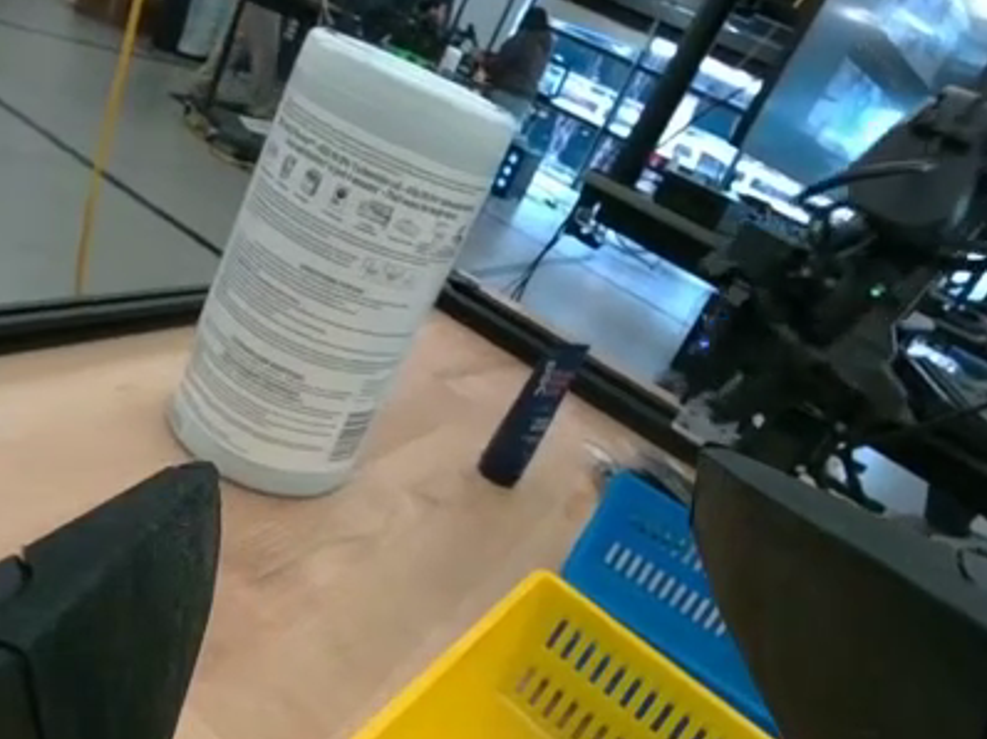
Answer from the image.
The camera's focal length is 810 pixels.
From this vantage point, how far off is the yellow tray at (x=551, y=698) (cm)?
=> Approx. 33.0 centimeters.
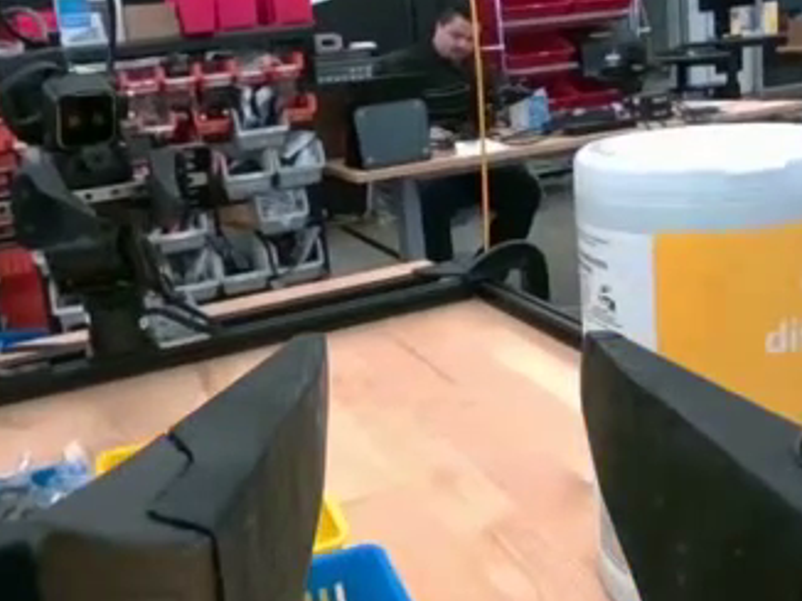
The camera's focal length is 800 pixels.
From this vantage point, how far off is the blue tray at (x=357, y=597) (cm)?
=> Approx. 33.5 centimeters.
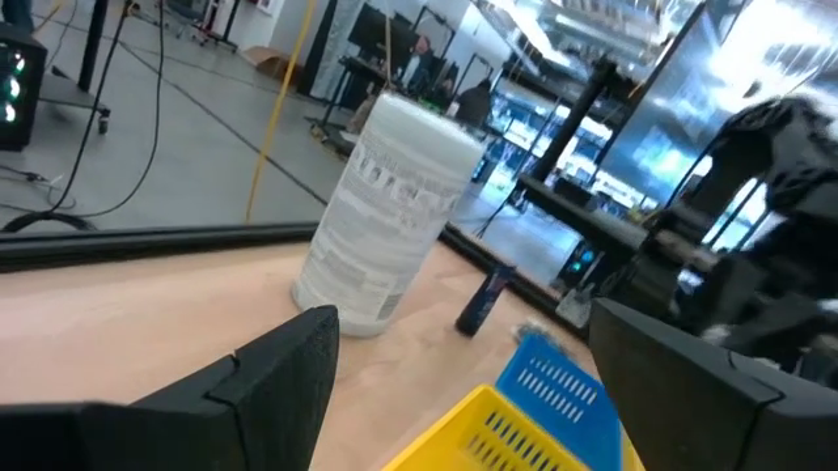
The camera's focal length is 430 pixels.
From this vantage point, how far off is the white canister at (x=414, y=158) (cm)?
=> Approx. 34.1 centimeters.
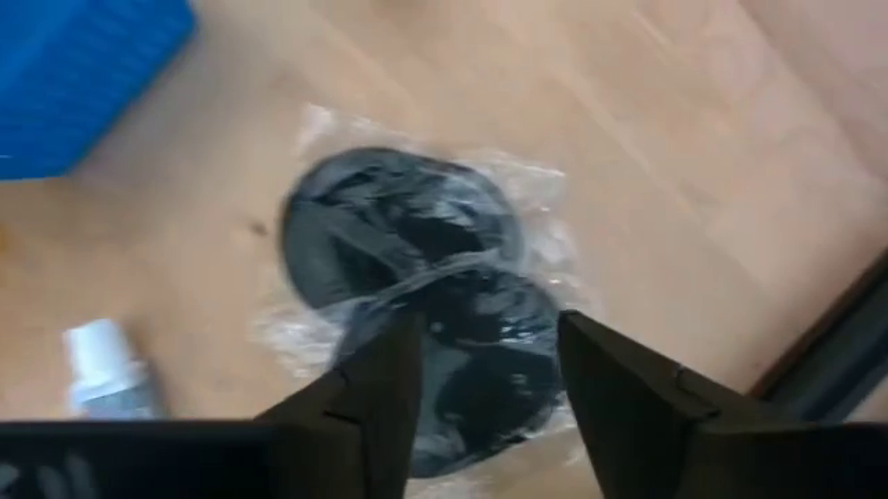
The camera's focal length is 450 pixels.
From this vantage point, how far off is the blue tray at (x=85, y=47) (cm)?
=> Approx. 14.4 centimeters.
